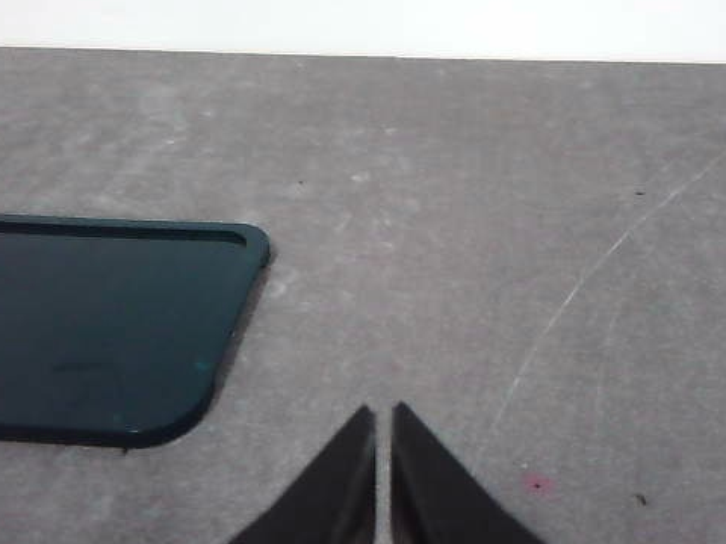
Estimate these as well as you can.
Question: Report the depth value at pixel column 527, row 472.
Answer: 255 mm

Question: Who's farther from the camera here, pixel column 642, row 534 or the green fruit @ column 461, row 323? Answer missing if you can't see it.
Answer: missing

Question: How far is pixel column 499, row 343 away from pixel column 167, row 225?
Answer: 205 mm

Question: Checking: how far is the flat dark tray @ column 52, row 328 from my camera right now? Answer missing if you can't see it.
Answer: 326 mm

